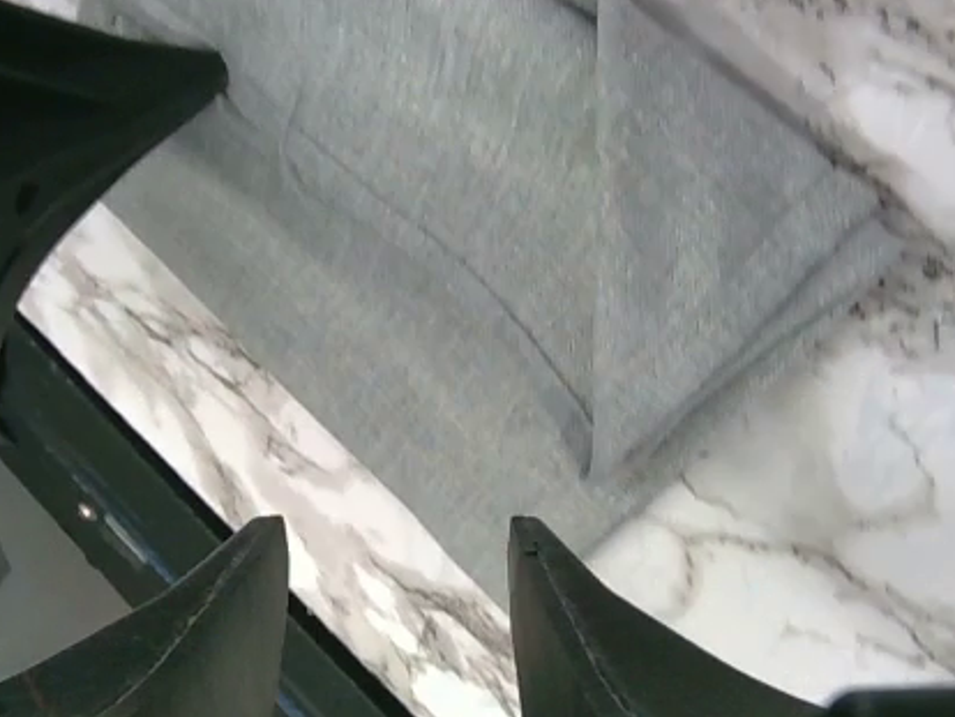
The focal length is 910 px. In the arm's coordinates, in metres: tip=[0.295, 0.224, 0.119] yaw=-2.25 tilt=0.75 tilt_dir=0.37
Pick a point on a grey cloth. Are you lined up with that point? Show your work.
Grey cloth: at (522, 245)
Going straight down, the gripper lands at: (650, 350)
Offset right in the image ≈ -0.045 m
Offset up in the image ≈ 0.013 m
Image right, in the arm's axes = (cos(yaw), sin(yaw)) = (cos(-2.25), sin(-2.25)) = (-0.628, -0.778)
Image up, in the arm's axes = (-sin(yaw), cos(yaw)) = (0.778, -0.628)
Move = offset right · image right + offset up · image up = -0.045 · (-0.628, -0.778) + 0.013 · (0.778, -0.628) = (0.038, 0.027) m
Goal = tip + move = (0.295, 0.224) + (0.038, 0.027) = (0.333, 0.251) m
Length of the move = √(0.038² + 0.027²) = 0.047 m
Lined up (within 0.02 m)? 0.047 ≥ 0.02, so no
